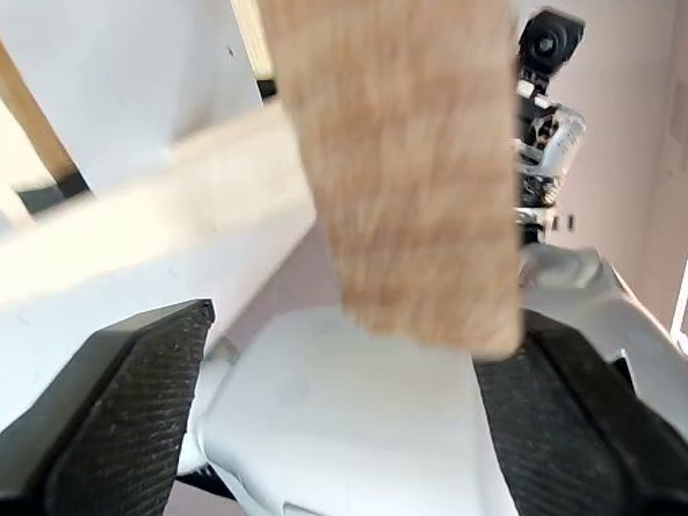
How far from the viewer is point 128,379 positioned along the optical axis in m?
0.062

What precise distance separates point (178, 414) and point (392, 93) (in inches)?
2.84

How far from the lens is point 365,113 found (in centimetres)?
6.4

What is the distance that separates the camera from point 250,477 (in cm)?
24.4

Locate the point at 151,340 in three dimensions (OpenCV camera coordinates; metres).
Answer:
(-0.033, 0.014, 0.069)

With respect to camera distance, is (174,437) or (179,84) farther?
(179,84)

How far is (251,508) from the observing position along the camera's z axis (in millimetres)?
257

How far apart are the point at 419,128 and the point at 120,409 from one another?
2.44 inches

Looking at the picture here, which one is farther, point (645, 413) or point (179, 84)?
point (179, 84)

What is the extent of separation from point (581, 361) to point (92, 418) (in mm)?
72

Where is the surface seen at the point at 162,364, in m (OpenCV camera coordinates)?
(-0.034, 0.020, 0.074)

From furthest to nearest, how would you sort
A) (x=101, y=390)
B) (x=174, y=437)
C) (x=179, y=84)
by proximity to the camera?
(x=179, y=84) → (x=174, y=437) → (x=101, y=390)

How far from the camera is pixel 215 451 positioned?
262 mm

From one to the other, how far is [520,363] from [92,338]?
0.073 meters

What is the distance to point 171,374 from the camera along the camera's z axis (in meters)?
0.078

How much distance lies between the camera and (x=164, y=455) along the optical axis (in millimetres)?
75

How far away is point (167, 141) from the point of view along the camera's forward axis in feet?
0.998

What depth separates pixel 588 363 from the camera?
6.5 centimetres

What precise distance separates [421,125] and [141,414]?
0.212ft

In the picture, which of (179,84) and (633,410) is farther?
(179,84)

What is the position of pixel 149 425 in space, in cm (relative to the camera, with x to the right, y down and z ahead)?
(-3.4, 2.9, 6.9)

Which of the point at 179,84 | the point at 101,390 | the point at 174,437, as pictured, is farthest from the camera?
the point at 179,84

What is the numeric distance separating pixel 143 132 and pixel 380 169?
0.272 metres
